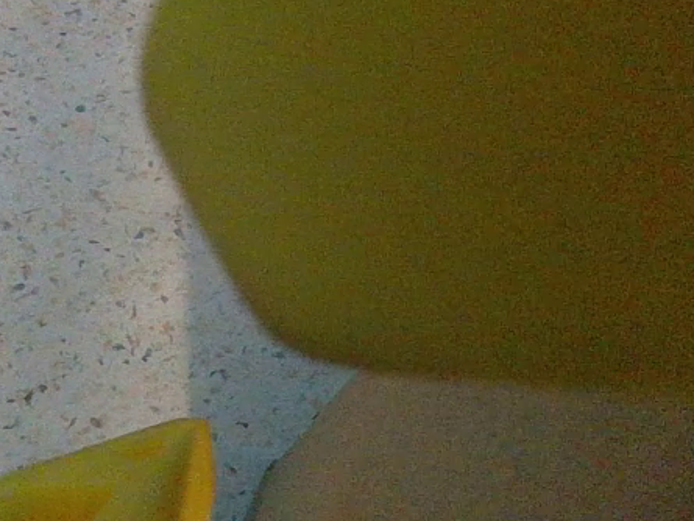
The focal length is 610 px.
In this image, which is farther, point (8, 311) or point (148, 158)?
point (148, 158)

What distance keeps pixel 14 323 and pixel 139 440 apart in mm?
105

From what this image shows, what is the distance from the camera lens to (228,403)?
17.3cm

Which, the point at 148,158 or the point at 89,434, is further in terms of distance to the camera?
the point at 148,158

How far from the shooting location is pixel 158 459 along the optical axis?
77 millimetres

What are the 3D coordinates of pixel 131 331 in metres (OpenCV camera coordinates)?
(-0.062, 0.020, 0.174)

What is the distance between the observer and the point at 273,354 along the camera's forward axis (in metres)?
0.183

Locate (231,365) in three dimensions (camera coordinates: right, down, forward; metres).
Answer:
(-0.034, 0.031, 0.178)

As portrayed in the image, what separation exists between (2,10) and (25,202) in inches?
3.17

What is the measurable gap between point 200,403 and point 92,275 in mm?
50

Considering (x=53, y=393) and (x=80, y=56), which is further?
(x=80, y=56)

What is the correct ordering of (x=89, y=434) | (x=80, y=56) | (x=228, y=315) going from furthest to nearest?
(x=80, y=56) > (x=228, y=315) > (x=89, y=434)

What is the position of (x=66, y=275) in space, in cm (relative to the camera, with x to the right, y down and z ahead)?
(-8.2, 0.4, 17.5)

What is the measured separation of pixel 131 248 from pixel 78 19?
0.315ft

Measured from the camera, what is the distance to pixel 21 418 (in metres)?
0.156

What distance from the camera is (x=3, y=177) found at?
7.15 inches

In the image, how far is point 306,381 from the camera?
0.182m

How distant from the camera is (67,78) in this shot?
0.666 ft

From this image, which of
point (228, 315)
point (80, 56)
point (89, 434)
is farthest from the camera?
point (80, 56)

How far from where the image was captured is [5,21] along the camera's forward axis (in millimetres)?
205

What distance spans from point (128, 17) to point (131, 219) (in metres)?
0.087

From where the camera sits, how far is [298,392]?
18.0 cm
